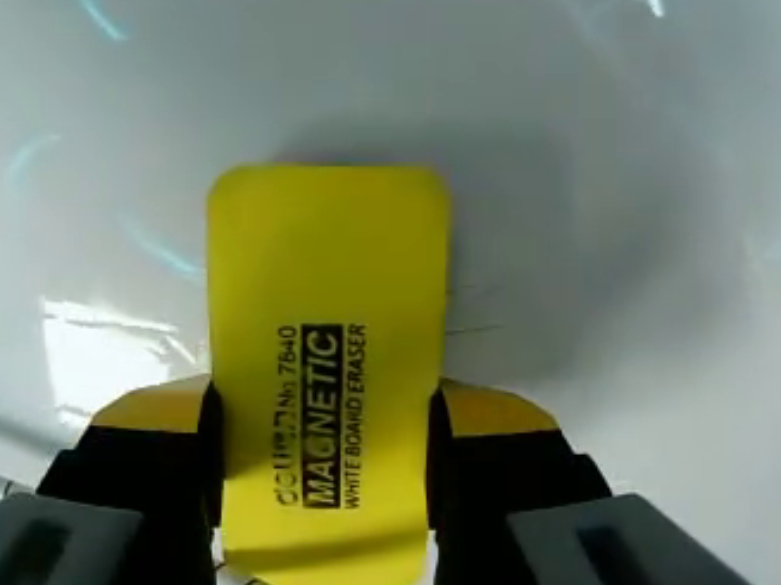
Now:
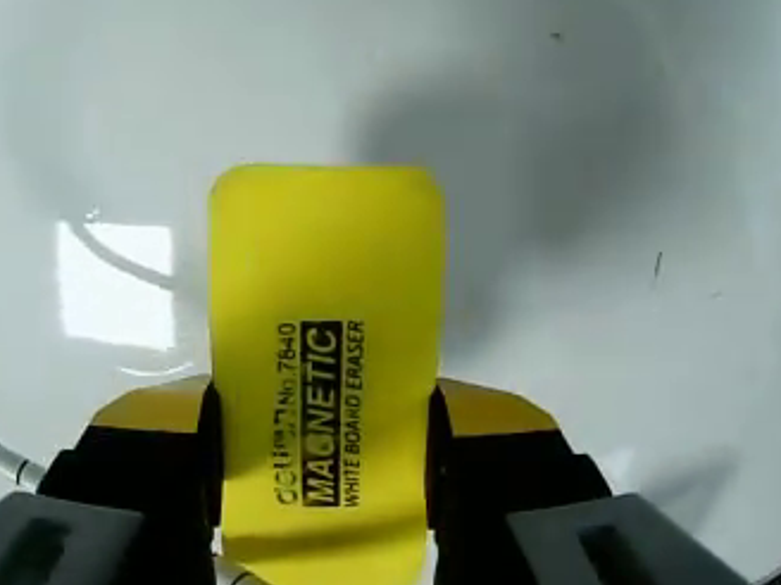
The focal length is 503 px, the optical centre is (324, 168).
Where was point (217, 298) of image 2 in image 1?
moved
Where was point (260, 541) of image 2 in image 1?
moved
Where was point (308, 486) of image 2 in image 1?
moved
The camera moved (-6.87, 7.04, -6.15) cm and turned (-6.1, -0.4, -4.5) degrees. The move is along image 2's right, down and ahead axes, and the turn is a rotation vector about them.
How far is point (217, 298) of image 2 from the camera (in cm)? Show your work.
Match in image 1: it moved, so can't triangulate
Depth ≈ 9.2 cm
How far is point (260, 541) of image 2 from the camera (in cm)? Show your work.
Match in image 1: it moved, so can't triangulate
Depth ≈ 8.4 cm
